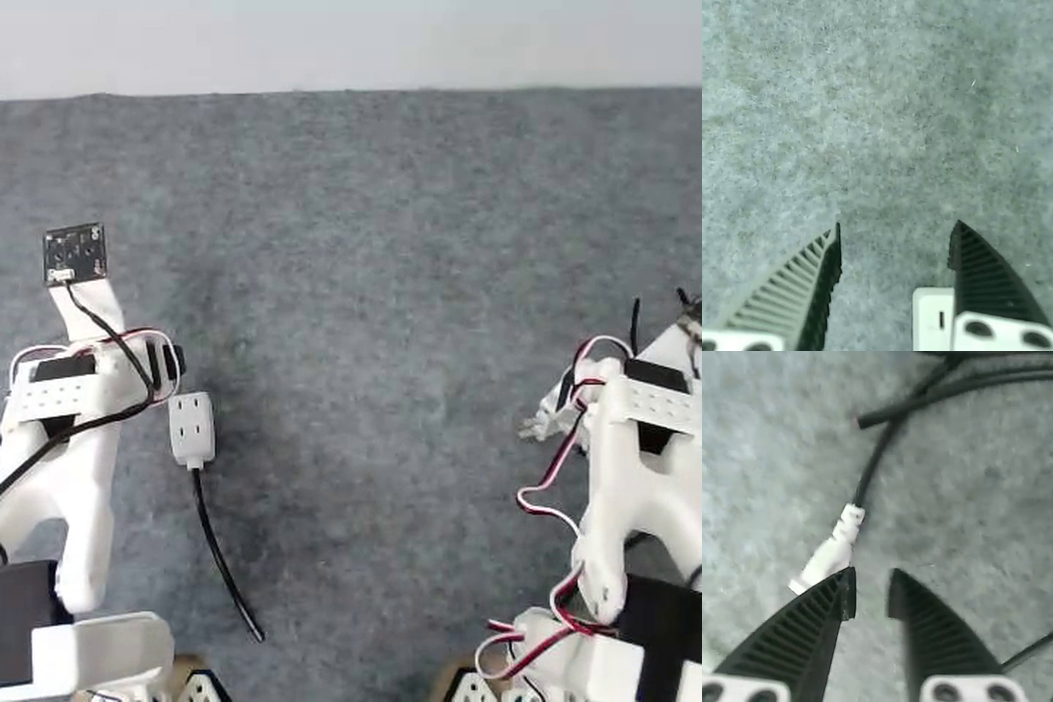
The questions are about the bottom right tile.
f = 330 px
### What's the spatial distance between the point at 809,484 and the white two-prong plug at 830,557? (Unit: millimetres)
Roughly 31 mm

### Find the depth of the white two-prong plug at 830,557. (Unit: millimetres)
Roughly 138 mm

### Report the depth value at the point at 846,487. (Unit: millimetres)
Roughly 132 mm

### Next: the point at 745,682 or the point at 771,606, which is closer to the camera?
The point at 745,682

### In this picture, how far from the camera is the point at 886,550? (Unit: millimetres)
Roughly 137 mm

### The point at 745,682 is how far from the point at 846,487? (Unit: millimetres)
Roughly 79 mm

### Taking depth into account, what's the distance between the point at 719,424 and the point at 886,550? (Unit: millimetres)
Roughly 85 mm

